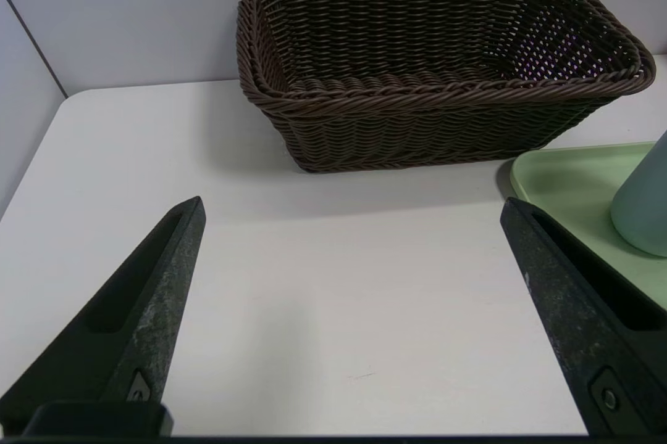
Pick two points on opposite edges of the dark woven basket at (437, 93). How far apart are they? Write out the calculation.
Real size ≈ 27.3 cm
Edges: (241, 85), (648, 85)
Size in the image = 648 − 241 = 407 px
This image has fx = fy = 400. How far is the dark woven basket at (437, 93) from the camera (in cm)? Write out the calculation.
Distance from the camera = focal length × real size ÷ size in the image = 400 × 27.3 ÷ 407 = 26.8 cm
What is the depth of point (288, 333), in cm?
26.2
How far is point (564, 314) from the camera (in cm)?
8.9
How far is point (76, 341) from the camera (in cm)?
6.9
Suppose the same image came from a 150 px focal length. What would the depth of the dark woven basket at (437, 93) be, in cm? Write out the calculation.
Distance from the camera = focal length × real size ÷ size in the image = 150 × 27.3 ÷ 407 = 10.1 cm
